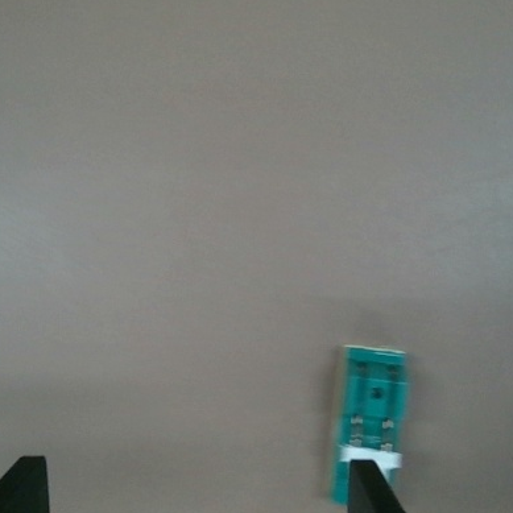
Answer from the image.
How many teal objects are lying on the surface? Just one
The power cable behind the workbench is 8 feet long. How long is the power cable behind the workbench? The power cable is 8 feet long.
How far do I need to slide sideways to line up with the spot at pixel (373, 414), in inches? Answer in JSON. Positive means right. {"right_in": 4.5}
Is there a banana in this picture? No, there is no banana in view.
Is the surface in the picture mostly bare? Yes, mostly bare
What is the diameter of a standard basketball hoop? A standard basketball hoop is 18 inches (about 46 cm) across.
